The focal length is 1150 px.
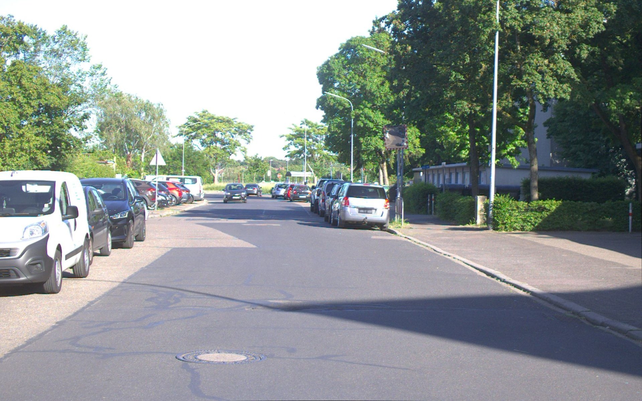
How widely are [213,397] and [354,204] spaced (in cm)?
3083

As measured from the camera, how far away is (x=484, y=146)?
1905 inches

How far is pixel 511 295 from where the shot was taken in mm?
16844

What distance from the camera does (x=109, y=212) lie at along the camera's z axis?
853 inches

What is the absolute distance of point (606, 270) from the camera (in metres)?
21.3

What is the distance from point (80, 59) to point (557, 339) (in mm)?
57805

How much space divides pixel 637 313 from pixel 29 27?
162 ft

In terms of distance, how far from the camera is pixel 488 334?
12.0 metres

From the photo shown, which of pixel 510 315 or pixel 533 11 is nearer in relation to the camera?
pixel 510 315

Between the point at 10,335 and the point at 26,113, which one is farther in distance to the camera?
the point at 26,113

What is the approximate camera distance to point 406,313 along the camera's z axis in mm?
14125

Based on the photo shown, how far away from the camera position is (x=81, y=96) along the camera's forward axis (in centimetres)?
6278

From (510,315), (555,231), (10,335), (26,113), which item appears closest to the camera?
(10,335)

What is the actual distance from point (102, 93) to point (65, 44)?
3.53 m

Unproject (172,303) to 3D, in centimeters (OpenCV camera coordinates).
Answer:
(-188, 136, 1468)

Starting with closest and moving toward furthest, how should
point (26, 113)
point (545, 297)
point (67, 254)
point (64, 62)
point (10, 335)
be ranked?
1. point (10, 335)
2. point (67, 254)
3. point (545, 297)
4. point (26, 113)
5. point (64, 62)

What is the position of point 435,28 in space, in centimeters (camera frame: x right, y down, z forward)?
(412, -591, 4064)

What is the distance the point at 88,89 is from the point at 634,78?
33.7 meters

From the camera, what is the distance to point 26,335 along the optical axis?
1153 cm

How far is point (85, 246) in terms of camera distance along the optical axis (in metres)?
17.4

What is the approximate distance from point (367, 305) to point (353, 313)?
3.44 feet

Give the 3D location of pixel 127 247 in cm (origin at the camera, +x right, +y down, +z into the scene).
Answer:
(-428, 114, 2565)

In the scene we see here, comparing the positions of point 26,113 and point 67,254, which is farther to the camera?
point 26,113
